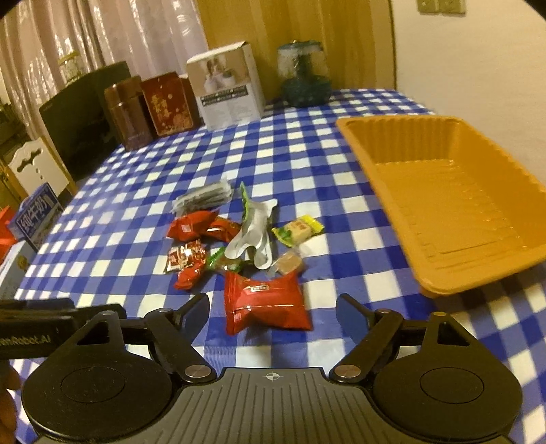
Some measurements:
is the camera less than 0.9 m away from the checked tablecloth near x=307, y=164 yes
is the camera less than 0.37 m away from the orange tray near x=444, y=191 yes
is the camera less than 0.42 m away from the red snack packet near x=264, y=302 yes
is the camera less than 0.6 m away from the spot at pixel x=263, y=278 yes
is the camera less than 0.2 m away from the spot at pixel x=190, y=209 no
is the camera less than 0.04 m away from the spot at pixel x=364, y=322 no
